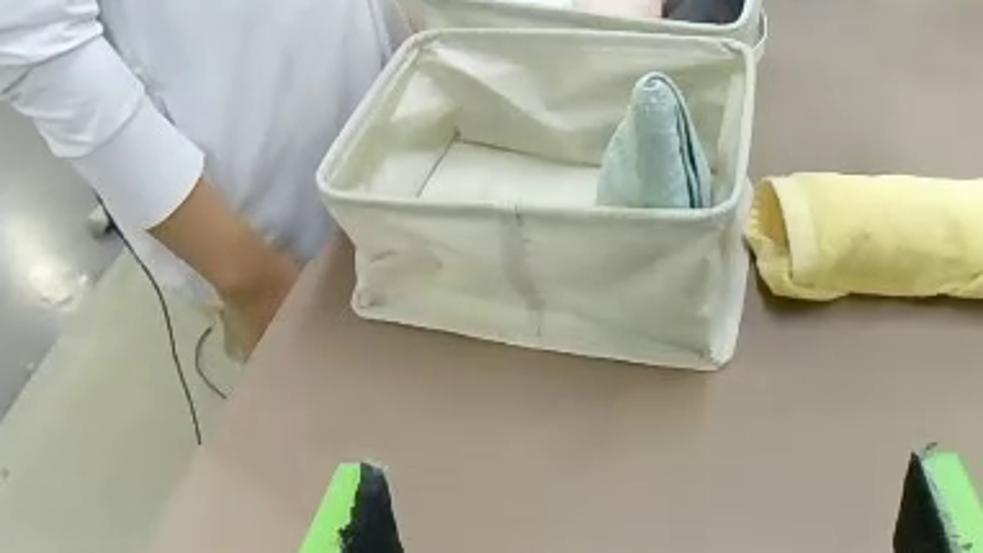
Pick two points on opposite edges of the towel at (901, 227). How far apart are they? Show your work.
Real size ≈ 8.8 cm
Endpoints: (901, 178), (901, 297)
Size in pixels = 297 - 178 = 119 px
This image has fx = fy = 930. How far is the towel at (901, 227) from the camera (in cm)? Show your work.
Distance = focal length × real size / size in pixels = 930 × 8.8 / 119 = 68.8 cm
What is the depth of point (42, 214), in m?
2.076
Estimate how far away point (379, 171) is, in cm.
71.6
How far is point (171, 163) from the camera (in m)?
0.659
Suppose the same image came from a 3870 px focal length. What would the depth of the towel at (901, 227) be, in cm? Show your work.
Distance = focal length × real size / size in pixels = 3870 × 8.8 / 119 = 286.2 cm
